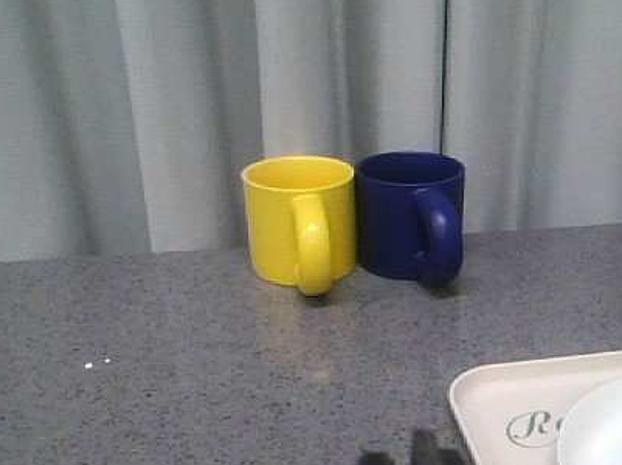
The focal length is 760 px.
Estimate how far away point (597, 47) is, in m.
0.63
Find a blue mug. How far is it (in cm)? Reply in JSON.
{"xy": [410, 191], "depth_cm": 57.1}
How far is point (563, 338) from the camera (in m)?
0.53
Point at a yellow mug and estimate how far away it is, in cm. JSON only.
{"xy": [300, 196], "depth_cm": 56.2}
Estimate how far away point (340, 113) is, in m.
0.65
